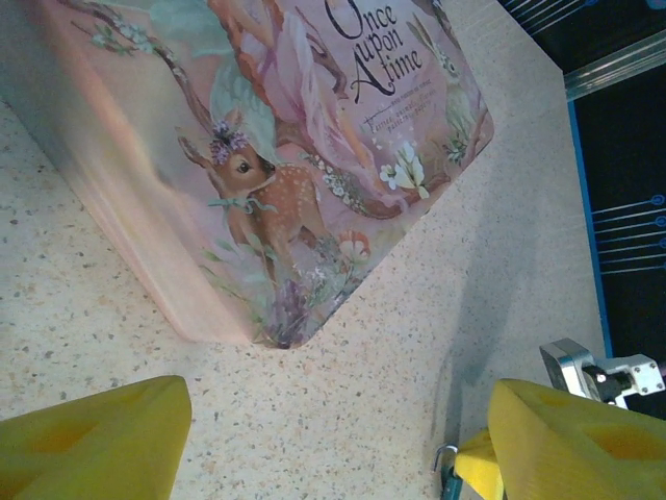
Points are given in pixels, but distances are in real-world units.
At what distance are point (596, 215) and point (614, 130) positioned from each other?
15.7 centimetres

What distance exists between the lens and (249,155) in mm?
149

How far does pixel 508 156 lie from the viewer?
1.676ft

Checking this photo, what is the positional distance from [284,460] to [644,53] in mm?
852

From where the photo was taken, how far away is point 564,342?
306 millimetres

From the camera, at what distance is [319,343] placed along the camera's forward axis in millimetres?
264

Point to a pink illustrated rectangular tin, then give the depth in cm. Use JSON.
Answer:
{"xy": [281, 156], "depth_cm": 15.9}

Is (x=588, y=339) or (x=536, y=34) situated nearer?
(x=588, y=339)

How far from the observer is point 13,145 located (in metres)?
0.173

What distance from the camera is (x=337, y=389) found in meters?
0.267

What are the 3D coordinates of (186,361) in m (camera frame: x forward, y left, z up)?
(0.206, 0.075, -0.057)

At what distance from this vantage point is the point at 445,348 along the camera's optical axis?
0.354 meters

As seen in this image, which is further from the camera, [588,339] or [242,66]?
[588,339]

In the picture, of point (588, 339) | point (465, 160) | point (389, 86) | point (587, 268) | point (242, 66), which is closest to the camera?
point (242, 66)

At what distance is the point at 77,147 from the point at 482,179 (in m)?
0.402

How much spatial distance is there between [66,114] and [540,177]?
1.920ft

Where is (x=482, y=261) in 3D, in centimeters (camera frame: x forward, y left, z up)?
(42.1, -15.6, -1.3)

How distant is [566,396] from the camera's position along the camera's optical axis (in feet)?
0.260
